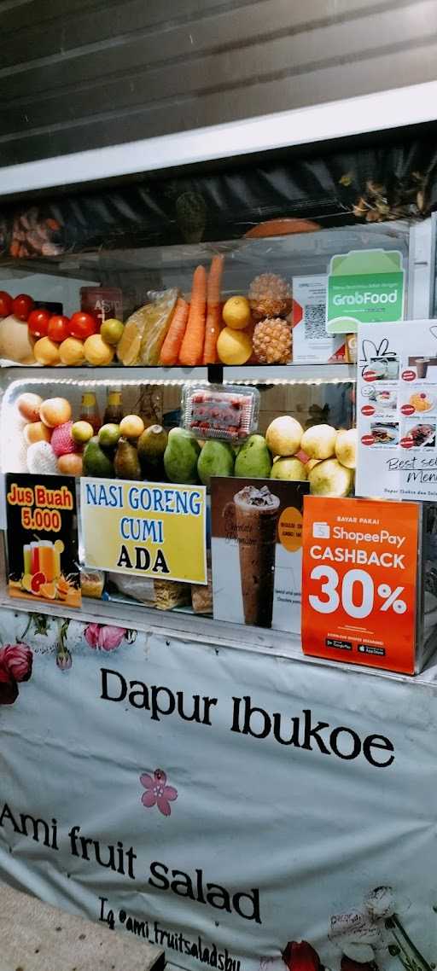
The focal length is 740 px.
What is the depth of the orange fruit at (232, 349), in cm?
248.0
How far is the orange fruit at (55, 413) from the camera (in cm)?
285.4
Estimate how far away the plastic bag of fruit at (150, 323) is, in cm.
265.0
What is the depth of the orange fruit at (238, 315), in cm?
246.9
